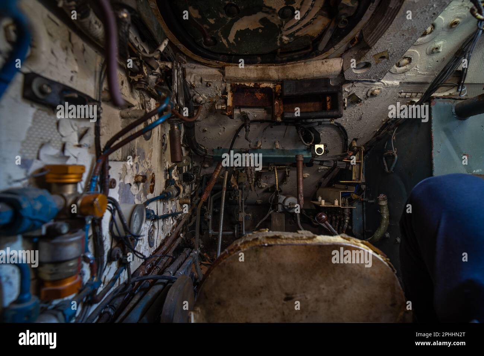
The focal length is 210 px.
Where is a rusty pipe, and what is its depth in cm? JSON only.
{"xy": [198, 214], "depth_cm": 83.5}
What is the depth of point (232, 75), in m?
0.649
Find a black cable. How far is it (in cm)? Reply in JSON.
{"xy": [296, 125], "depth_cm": 80.7}
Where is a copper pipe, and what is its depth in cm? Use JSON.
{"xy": [299, 179], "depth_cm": 83.1}
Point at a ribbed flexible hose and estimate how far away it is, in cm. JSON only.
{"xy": [382, 220], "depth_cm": 80.3}
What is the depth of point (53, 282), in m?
0.313
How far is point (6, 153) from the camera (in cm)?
29.9
